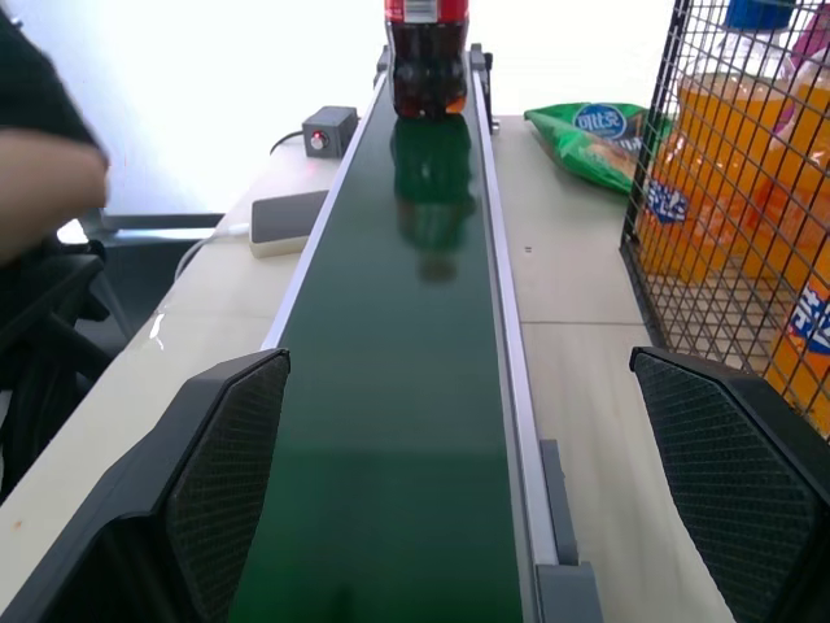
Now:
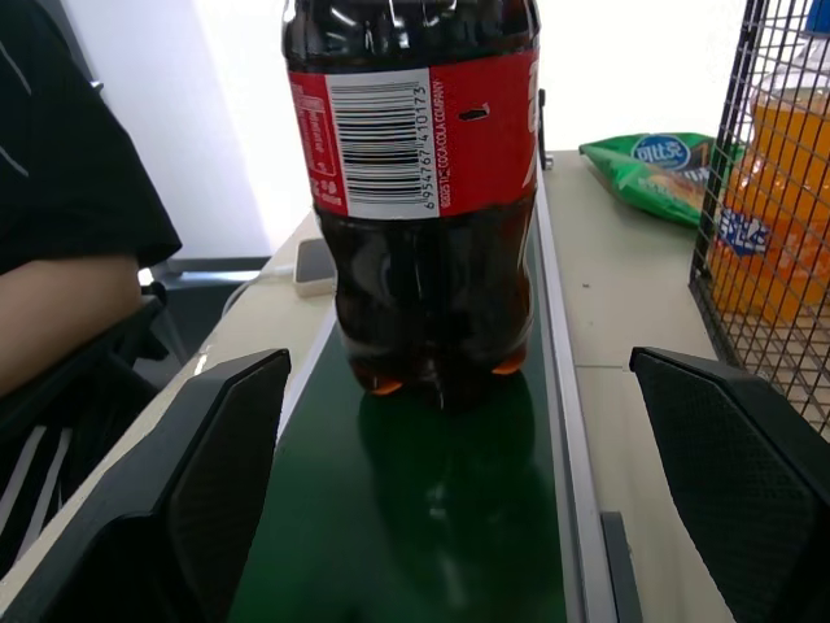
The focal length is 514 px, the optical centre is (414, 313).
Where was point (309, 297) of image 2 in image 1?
[268, 258]
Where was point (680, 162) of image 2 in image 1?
[617, 132]
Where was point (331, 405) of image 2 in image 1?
[306, 358]
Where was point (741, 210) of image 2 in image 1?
[665, 183]
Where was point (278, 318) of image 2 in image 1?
[235, 278]
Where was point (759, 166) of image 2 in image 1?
[681, 144]
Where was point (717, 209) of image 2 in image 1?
[646, 180]
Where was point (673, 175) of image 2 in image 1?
[610, 145]
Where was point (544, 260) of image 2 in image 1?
[492, 225]
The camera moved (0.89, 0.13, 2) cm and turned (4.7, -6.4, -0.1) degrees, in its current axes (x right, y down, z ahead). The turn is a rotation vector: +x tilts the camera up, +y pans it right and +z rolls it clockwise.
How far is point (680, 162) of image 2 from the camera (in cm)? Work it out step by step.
Same point in image 1: (617, 132)
Lens distortion: small
With the camera's turn undone = (617, 132) rotated by (-4.7, 6.4, 0.1) degrees = (681, 171)
Shift in y = 171 − 162 = 9 px, too small to triangulate
Depth by eye ≈ 44.0 cm
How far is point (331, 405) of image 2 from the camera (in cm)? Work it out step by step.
Same point in image 1: (306, 358)
Lens distortion: small
With the camera's turn undone = (306, 358) rotated by (-4.7, 6.4, 0.1) degrees = (364, 400)
Shift in x = 364 − 331 = 33 px
Pixels from centre = 364 − 414 = -50 px
Depth = (focal length × move right − pixels from centre × move ahead) ÷ shift = (514 × 0.89 − (-50) × 2) ÷ 33 = (457.46 − (-100)) ÷ 33 = 557.46 ÷ 33 = 16.9 cm
